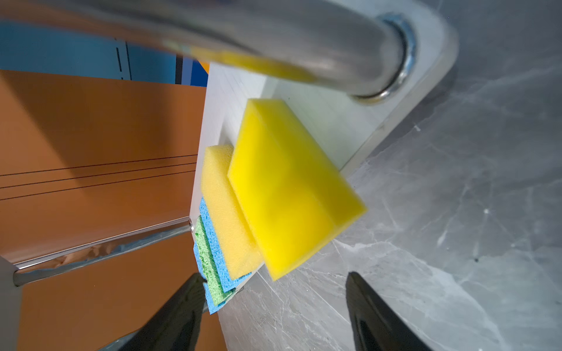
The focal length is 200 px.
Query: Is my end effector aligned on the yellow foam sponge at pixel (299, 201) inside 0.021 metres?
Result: no
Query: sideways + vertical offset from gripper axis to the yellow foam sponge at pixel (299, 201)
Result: right by 0.013 metres and up by 0.032 metres
